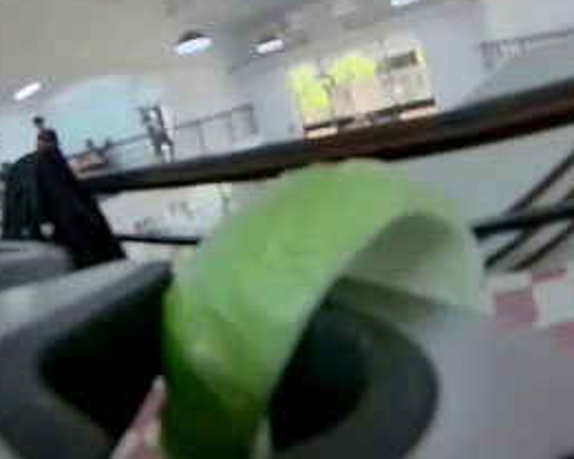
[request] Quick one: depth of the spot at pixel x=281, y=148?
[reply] The depth is 68.8 cm.
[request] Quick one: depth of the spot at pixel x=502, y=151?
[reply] The depth is 178.5 cm.
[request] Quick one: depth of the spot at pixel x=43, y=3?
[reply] The depth is 323.8 cm.
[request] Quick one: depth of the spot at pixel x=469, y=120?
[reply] The depth is 53.7 cm.
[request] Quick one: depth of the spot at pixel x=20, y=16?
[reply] The depth is 306.8 cm.
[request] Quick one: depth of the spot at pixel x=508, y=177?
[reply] The depth is 185.1 cm.
